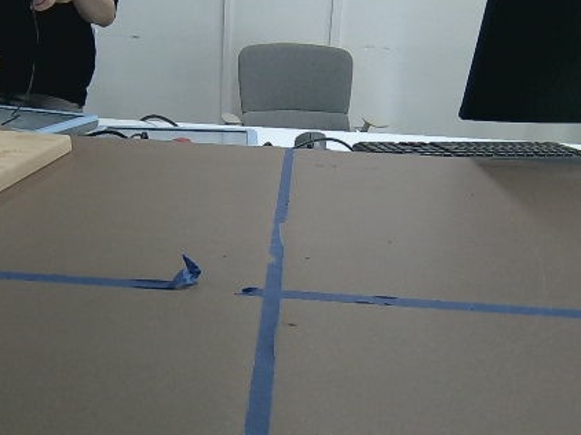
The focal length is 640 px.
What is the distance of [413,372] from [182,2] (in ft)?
8.021

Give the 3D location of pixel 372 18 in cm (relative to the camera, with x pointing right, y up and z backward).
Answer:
(32.0, 78.2, -254.4)

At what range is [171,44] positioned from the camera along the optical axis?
2562 mm

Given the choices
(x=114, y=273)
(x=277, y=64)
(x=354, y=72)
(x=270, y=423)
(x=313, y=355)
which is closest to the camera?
(x=270, y=423)

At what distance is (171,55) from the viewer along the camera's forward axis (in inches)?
101.40

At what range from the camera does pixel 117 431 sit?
0.242 metres

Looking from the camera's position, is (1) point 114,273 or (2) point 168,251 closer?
(1) point 114,273

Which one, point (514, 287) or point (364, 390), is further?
point (514, 287)

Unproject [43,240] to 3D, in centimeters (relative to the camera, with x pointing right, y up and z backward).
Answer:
(-16.8, -1.5, -42.6)

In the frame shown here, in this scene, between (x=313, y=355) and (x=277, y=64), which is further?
(x=277, y=64)

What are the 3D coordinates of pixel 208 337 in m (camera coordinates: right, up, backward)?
(-0.041, -0.060, -0.316)

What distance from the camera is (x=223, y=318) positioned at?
0.336 meters

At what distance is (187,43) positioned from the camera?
2561mm

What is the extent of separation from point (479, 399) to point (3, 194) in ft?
1.340

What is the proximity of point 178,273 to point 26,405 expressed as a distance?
0.138 m

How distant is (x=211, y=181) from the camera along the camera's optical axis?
1.959 ft

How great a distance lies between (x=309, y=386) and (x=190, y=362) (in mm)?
56

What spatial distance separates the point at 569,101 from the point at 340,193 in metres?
0.410

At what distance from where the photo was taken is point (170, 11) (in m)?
2.523

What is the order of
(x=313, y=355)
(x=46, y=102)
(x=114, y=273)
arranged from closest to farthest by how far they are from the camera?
1. (x=313, y=355)
2. (x=114, y=273)
3. (x=46, y=102)

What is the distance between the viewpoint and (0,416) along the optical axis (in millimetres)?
246

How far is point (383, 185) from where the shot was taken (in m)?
0.618

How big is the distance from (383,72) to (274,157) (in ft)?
6.638
